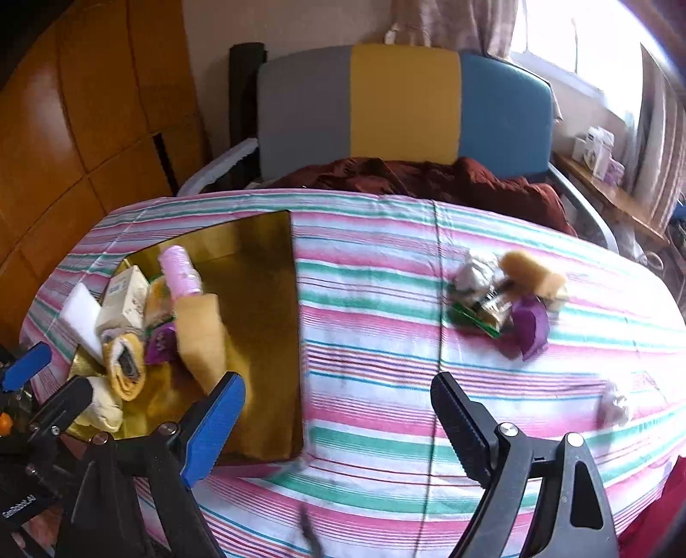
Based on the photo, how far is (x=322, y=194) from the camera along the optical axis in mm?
439

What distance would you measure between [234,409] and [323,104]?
0.986 meters

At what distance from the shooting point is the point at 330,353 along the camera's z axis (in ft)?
0.771

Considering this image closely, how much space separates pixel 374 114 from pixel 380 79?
142 mm

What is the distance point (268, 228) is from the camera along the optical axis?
32.2 cm

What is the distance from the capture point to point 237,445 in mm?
182

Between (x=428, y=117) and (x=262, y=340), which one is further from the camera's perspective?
(x=428, y=117)

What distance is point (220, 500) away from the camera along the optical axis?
0.145 meters

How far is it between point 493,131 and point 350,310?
866 mm

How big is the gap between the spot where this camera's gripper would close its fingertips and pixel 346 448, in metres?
0.090

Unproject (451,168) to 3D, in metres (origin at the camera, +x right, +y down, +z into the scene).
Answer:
(0.354, -0.406, 0.687)

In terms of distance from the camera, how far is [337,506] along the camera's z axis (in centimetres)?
14.5

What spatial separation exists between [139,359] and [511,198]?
0.679 meters

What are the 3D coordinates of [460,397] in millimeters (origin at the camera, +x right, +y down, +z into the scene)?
(46, 37, 86)

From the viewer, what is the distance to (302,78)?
2.310 ft

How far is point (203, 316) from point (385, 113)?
2.858 ft

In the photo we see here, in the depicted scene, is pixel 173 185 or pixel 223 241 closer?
pixel 223 241

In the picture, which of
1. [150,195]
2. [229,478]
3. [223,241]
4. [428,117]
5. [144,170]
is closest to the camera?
[229,478]

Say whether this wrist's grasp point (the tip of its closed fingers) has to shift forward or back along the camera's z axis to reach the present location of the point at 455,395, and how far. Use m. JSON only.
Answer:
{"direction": "back", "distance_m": 0.042}

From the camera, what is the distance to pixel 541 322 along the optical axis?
20.5 centimetres

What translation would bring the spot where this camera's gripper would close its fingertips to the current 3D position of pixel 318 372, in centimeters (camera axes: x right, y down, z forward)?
(-1.7, 2.7, 9.4)

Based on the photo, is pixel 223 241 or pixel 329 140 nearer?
pixel 223 241

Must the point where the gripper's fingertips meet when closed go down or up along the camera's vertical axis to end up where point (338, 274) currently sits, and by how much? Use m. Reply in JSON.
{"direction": "up", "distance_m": 0.065}

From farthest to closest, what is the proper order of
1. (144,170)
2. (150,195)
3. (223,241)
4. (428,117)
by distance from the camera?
(150,195)
(144,170)
(428,117)
(223,241)

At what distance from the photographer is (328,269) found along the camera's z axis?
0.310 metres

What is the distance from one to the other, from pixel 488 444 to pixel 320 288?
9.62 inches

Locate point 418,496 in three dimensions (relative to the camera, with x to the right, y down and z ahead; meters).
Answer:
(0.059, 0.144, 0.146)
